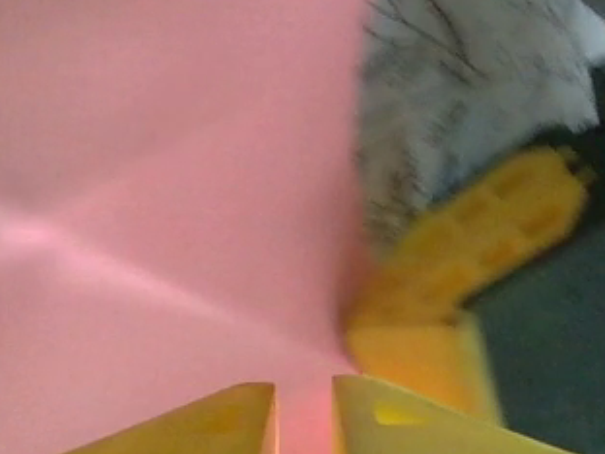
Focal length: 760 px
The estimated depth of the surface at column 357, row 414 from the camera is 8 cm.
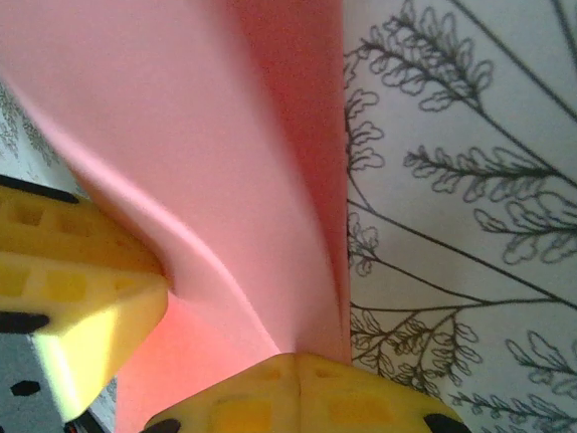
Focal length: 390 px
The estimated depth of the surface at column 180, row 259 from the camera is 11 cm.
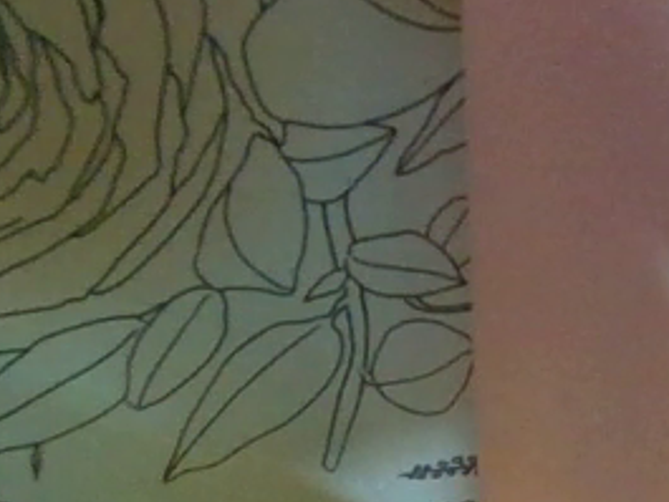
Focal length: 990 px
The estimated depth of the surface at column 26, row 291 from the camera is 7 cm.
